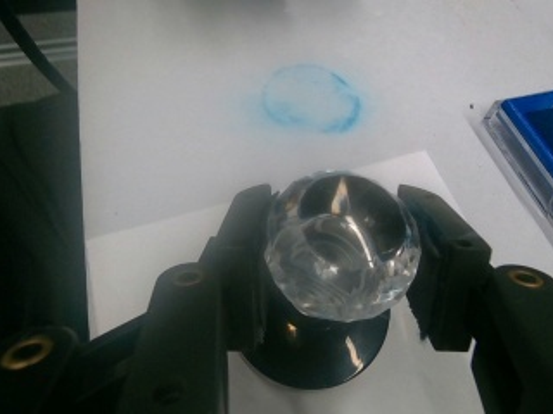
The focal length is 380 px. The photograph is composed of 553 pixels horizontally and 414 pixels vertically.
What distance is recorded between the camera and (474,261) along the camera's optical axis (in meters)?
0.073

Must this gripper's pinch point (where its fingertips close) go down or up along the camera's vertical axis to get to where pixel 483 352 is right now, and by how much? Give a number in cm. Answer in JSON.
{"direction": "down", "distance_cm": 2.1}

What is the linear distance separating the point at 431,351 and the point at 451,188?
0.072m

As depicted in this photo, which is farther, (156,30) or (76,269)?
(156,30)

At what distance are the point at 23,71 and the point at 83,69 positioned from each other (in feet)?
3.497

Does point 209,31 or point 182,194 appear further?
point 209,31

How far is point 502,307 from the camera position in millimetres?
62

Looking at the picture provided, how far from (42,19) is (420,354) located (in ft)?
4.632

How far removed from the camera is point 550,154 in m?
0.155

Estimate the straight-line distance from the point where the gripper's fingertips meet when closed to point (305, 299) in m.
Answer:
0.033

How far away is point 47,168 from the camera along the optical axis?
0.591 feet

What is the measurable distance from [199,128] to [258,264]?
4.24 inches

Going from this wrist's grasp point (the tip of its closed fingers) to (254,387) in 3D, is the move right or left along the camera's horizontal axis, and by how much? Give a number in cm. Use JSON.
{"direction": "left", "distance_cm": 2.3}

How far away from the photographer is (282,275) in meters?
0.086

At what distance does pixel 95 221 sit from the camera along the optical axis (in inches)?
5.95

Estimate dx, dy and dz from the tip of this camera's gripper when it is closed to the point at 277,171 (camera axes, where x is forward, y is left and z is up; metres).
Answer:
(0.053, 0.016, 0.022)

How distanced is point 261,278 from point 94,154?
0.381 feet

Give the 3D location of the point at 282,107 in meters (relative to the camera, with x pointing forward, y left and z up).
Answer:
(0.182, -0.003, 0.048)

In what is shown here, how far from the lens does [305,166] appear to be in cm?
16.6

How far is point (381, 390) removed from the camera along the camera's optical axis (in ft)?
0.402

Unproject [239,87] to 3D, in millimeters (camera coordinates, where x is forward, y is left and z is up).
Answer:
(187, 18, 59)

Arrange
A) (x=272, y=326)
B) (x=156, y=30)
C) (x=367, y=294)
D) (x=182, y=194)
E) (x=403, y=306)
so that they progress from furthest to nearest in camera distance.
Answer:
(x=156, y=30) > (x=182, y=194) > (x=403, y=306) > (x=272, y=326) > (x=367, y=294)

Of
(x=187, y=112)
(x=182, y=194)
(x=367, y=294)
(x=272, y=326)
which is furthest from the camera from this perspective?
(x=187, y=112)

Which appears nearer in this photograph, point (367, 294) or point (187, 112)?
point (367, 294)

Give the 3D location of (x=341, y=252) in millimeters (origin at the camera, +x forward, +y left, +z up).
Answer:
(84, -15, -10)

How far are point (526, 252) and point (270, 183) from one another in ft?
0.364

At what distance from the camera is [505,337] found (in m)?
0.059
